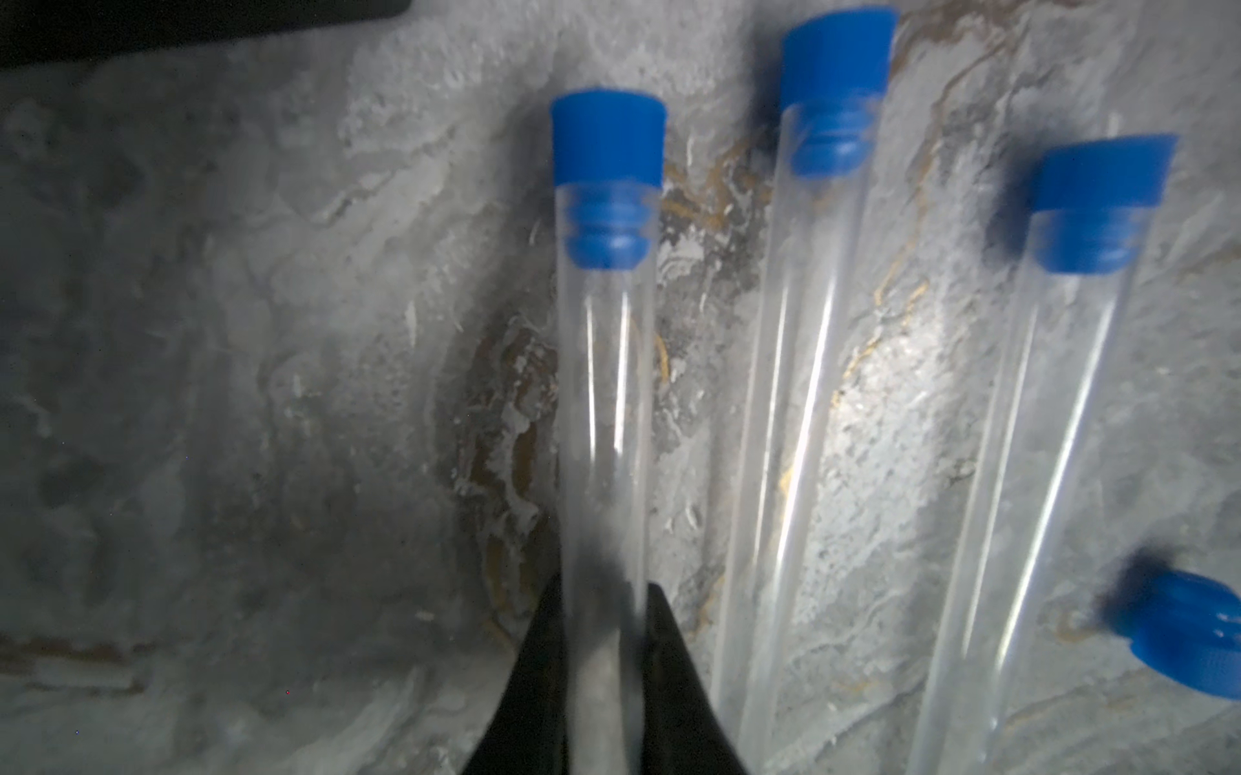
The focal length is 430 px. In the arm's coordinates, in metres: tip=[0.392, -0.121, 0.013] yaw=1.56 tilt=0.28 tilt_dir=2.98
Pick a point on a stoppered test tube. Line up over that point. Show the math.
Stoppered test tube: pixel (1101, 181)
Where the gripper would land: (613, 611)
Error right in the image ~ 0.082 m
Error up in the image ~ 0.081 m
Image right, in the arm's axes = (cos(yaw), sin(yaw)) = (cos(1.56), sin(1.56)) = (0.011, 1.000)
Image up, in the arm's axes = (-sin(yaw), cos(yaw)) = (-1.000, 0.011)
Move = error right * image right + error up * image up = 0.082 * (0.011, 1.000) + 0.081 * (-1.000, 0.011) = (-0.080, 0.083) m
Goal = tip + move = (0.392, -0.121) + (-0.080, 0.083) = (0.312, -0.038) m
Length of the move = sqrt((-0.080)**2 + 0.083**2) = 0.115 m
Lined up to begin with (within 0.02 m)? 0.115 >= 0.02, so no
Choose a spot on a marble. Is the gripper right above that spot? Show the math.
Marble: pixel (278, 232)
Where the gripper would land: (613, 611)
Error right in the image ~ -0.060 m
Error up in the image ~ 0.074 m
Image right, in the arm's axes = (cos(yaw), sin(yaw)) = (cos(1.56), sin(1.56)) = (0.011, 1.000)
Image up, in the arm's axes = (-sin(yaw), cos(yaw)) = (-1.000, 0.011)
Move = error right * image right + error up * image up = -0.060 * (0.011, 1.000) + 0.074 * (-1.000, 0.011) = (-0.075, -0.059) m
Goal = tip + move = (0.392, -0.121) + (-0.075, -0.059) = (0.317, -0.180) m
Length of the move = sqrt((-0.075)**2 + (-0.059)**2) = 0.095 m
Lined up (within 0.02 m)? 0.095 >= 0.02, so no
